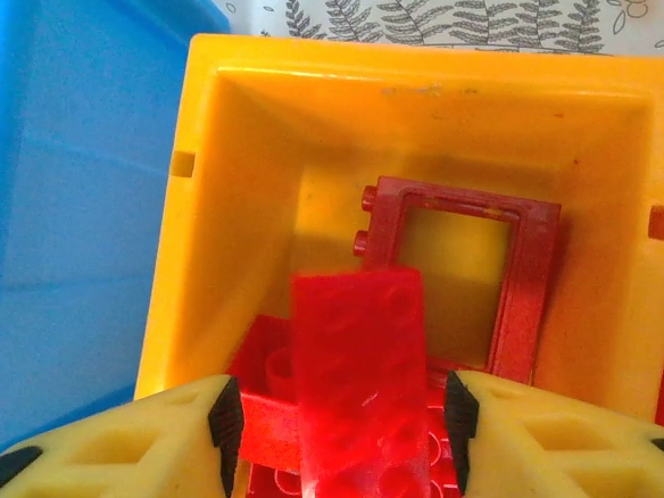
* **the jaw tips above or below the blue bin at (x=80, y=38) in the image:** below
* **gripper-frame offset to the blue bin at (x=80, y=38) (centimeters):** left: 6.5, up: 6.8, forward: 5.0
